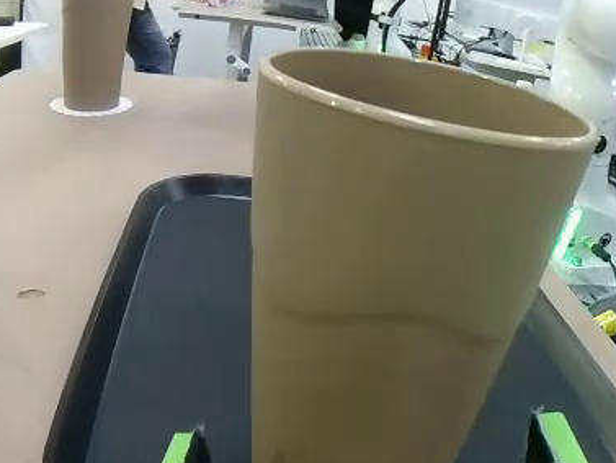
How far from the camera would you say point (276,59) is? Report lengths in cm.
Around 15.1 cm
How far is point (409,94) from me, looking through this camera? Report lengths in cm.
Around 18.1 cm
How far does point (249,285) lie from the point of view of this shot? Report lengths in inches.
Around 13.6 in
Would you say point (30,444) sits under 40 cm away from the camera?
Yes
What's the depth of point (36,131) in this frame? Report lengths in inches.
Around 22.1 in
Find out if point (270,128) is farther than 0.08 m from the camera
Yes
